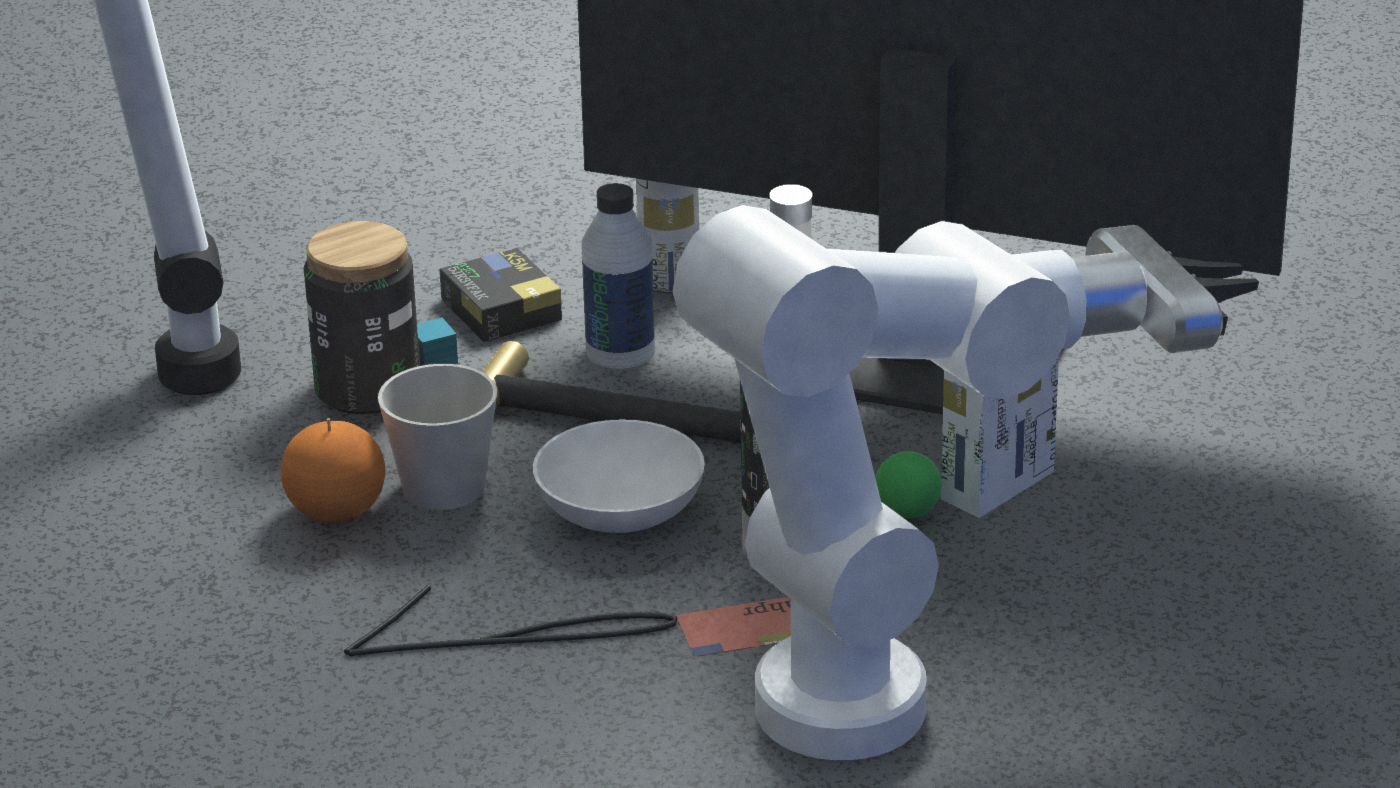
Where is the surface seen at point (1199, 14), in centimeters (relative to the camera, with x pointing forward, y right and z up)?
(253.8, 37.8, 28.7)

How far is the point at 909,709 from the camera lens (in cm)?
231.5

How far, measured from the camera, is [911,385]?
272.3 cm

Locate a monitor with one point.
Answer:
(961,119)

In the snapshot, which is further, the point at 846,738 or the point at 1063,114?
the point at 1063,114

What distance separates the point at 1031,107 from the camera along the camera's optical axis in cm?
262.7

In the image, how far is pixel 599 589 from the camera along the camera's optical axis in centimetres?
250.0

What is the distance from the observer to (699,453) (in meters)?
2.583

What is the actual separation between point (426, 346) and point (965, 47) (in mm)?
510

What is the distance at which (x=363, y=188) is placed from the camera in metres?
3.056

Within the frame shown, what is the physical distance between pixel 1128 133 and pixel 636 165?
42.2cm

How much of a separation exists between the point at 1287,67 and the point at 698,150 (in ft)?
1.632

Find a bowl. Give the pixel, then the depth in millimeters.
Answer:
(618, 474), 2623 millimeters

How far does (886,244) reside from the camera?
2704mm

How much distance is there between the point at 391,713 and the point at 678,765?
0.213 metres

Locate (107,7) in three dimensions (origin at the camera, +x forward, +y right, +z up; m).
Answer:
(2.576, -0.455, 0.297)

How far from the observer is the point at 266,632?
2.460 m

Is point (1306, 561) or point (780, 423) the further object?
point (1306, 561)

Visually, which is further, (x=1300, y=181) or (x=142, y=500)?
(x=1300, y=181)
